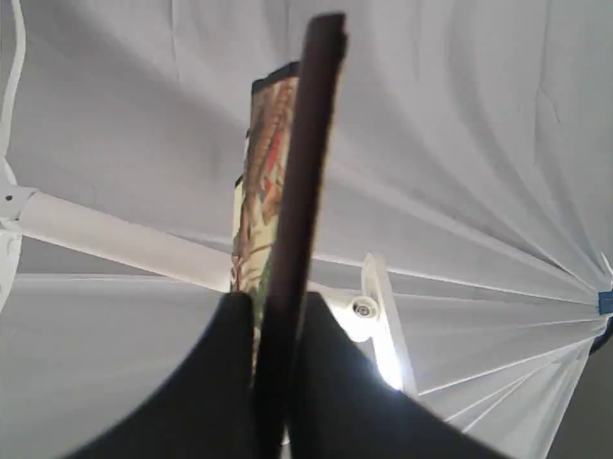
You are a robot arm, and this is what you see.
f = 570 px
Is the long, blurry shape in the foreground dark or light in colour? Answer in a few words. Dark in colour
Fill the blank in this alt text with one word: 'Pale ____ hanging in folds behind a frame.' Fabric
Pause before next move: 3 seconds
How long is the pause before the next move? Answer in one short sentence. The pause before the next move is 3 seconds.
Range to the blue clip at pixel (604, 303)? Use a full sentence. Judging by eye, the blue clip at pixel (604, 303) is 143 cm from the camera.
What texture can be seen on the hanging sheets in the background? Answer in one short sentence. They have creases and folds running across them.
